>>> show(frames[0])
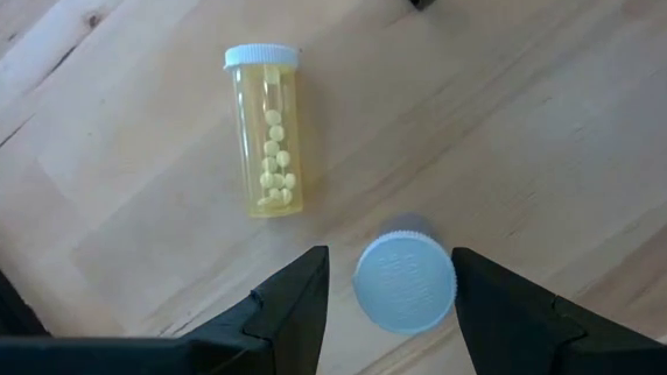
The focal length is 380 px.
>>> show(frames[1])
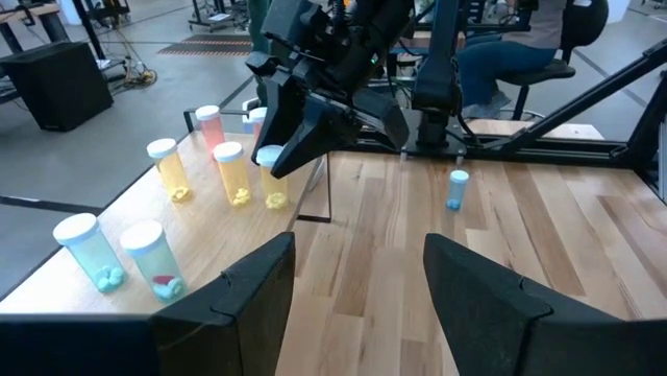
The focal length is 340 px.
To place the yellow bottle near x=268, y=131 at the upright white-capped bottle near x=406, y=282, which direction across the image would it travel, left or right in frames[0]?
Right

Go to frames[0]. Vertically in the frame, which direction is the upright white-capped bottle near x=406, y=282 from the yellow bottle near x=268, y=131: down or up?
Down

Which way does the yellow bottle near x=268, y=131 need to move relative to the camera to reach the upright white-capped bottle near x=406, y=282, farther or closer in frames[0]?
Closer

